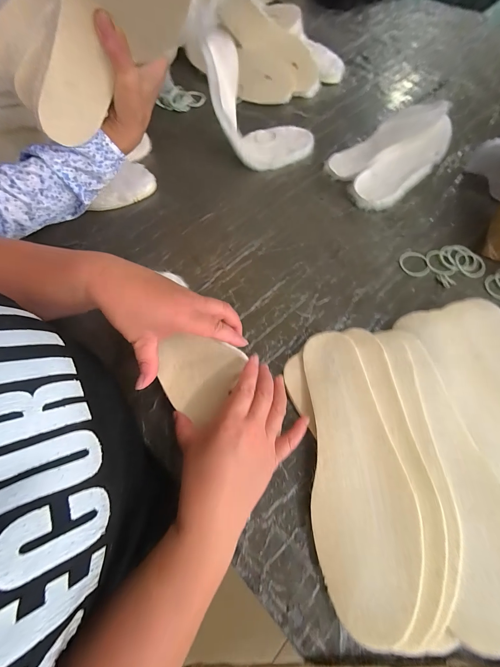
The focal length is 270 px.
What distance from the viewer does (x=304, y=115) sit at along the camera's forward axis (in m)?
0.56

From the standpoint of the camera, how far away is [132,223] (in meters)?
0.47

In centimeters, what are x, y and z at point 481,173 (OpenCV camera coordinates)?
(41.3, -28.6, 46.3)

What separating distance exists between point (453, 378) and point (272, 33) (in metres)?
0.77

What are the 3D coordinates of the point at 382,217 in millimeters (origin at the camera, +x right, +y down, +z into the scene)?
(219, -192, 436)

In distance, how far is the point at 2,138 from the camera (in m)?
0.44

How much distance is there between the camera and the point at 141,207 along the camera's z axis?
479mm

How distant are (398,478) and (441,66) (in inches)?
36.44

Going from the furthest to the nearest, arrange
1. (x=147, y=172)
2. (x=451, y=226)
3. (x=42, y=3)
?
(x=147, y=172), (x=451, y=226), (x=42, y=3)

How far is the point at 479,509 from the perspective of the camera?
24.7cm

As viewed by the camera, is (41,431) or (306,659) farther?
(306,659)

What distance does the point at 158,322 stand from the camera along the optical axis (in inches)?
10.32

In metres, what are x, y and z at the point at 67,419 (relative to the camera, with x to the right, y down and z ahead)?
(-0.138, 0.064, 0.214)

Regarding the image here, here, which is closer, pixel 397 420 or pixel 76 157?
pixel 397 420

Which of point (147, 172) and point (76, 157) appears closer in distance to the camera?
point (76, 157)

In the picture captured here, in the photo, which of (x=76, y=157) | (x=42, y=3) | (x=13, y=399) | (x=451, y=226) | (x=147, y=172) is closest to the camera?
(x=13, y=399)

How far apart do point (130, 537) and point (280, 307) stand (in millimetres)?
338

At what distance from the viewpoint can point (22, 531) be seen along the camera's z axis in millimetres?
164

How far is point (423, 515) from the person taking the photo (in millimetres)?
247

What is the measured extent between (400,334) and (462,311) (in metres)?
0.09

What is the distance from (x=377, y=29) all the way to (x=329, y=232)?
2.294ft

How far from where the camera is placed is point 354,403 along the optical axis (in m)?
0.30

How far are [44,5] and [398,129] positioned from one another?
1.711 ft
